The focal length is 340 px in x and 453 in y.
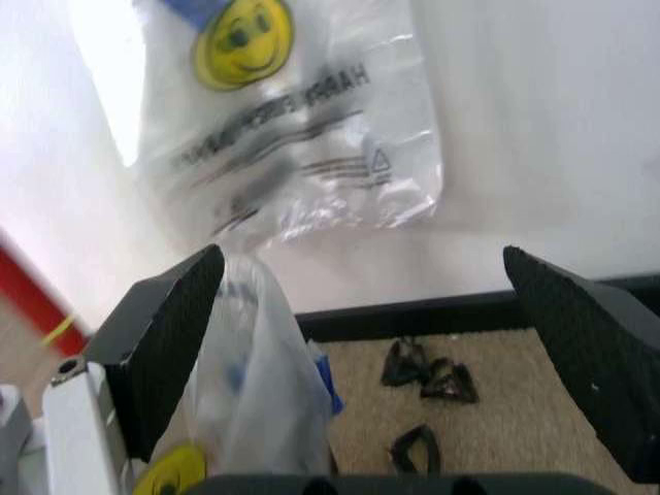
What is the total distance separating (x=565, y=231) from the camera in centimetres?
34.8

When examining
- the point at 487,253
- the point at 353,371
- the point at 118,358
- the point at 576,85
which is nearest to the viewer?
the point at 118,358

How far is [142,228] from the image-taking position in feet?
1.873

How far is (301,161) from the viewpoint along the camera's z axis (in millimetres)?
375

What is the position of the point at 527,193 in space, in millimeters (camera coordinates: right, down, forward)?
(205, -43, 339)

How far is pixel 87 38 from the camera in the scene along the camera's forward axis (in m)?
0.332

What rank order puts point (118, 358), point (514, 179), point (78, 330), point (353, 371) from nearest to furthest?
1. point (118, 358)
2. point (514, 179)
3. point (353, 371)
4. point (78, 330)

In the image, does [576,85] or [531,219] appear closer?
[576,85]

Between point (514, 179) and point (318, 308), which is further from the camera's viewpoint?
point (318, 308)

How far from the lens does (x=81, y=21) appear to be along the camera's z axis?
1.069ft

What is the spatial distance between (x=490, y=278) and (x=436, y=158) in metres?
0.183

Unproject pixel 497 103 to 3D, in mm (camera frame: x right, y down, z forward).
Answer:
(157, -101, 305)

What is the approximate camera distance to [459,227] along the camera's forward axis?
382mm

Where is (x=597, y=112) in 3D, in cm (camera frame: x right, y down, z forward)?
(23.4, -8.9, 28.6)

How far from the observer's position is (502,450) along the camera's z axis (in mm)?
361

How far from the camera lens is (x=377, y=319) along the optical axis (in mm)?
497

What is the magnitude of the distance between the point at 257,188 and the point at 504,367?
1.118 feet

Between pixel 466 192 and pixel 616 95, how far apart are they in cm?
13.2

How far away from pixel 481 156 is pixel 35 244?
88.1 cm

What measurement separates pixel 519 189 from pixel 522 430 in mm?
197

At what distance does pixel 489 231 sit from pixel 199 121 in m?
0.327

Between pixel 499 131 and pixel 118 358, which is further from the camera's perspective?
pixel 499 131

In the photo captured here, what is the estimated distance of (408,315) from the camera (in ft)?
1.549
